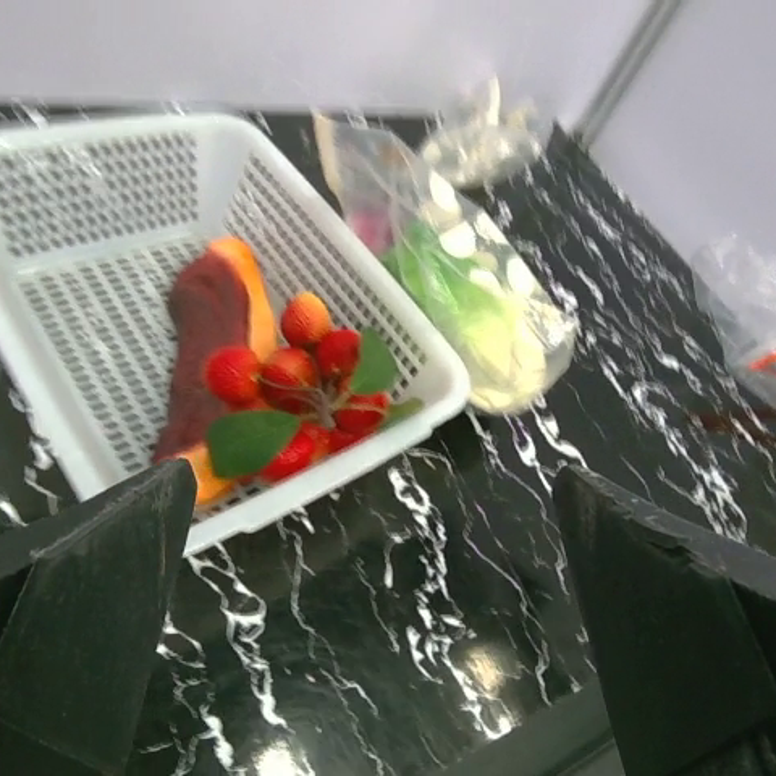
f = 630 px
[request] Along the approach axis only, how far from the fingertips to the berries located at (x=291, y=366) (millimetres)? Roughly is fine. Digits only.
[reply] 198
[request] sideways move needed to align with the berries located at (x=291, y=366) (millimetres)? Roughly is fine. Digits only. Count right as positive.
[reply] -58
